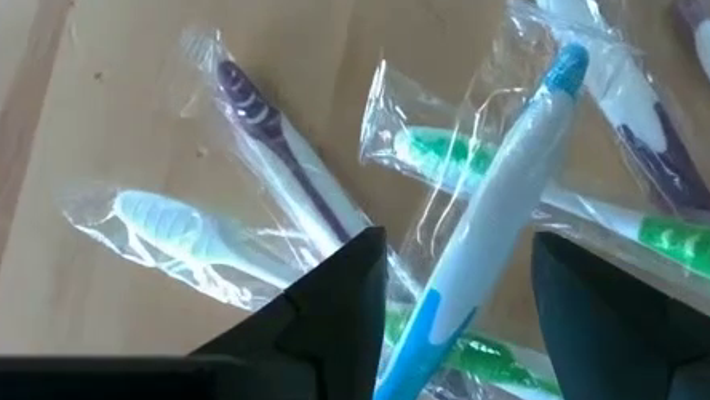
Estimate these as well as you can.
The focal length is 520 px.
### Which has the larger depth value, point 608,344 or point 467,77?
Point 467,77.

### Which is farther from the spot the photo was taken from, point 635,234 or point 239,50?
Point 239,50.

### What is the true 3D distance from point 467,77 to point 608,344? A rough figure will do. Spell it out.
Nine centimetres.

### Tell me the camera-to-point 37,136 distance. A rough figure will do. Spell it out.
Sixteen centimetres.

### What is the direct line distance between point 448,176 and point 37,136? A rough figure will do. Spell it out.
Thirteen centimetres.

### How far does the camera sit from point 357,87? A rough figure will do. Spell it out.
Fifteen centimetres.

